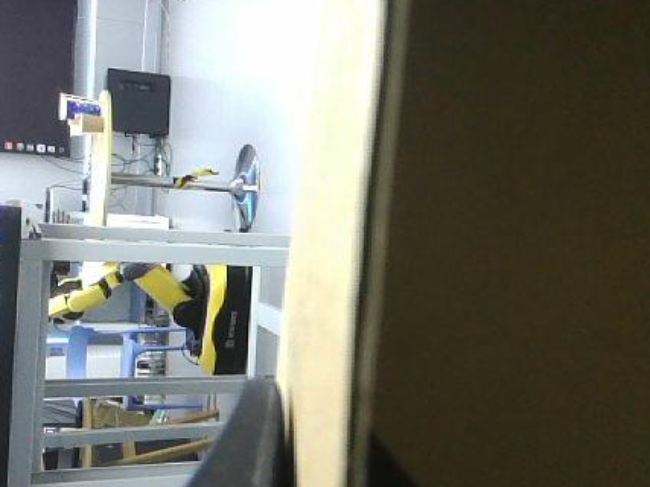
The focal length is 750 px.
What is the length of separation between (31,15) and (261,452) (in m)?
5.644

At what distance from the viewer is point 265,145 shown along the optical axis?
12.797 ft

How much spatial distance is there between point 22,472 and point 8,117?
405.2 centimetres

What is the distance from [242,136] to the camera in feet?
13.780

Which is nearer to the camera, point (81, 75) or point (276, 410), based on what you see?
point (276, 410)

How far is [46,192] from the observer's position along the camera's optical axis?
17.570ft

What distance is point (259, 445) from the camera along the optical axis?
9.4cm

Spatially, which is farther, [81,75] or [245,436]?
[81,75]

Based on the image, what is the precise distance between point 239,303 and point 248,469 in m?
3.343

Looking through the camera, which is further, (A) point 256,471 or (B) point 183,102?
(B) point 183,102

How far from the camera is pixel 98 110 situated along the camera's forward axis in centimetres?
331.0

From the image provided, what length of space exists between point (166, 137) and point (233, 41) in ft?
4.202

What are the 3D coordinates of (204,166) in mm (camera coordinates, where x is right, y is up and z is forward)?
(-770, 494, 4778)

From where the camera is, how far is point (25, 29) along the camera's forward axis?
5.120m

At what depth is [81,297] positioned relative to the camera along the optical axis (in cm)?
340.6

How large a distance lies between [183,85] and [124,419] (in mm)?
2354

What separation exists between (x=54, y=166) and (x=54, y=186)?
0.468 feet

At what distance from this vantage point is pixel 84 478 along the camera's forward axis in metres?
1.808

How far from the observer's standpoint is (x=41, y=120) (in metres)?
5.265

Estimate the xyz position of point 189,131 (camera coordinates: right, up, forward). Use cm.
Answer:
(-91.6, 75.8, 504.0)

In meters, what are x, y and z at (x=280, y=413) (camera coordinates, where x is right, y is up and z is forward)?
(-0.006, -0.024, 0.106)
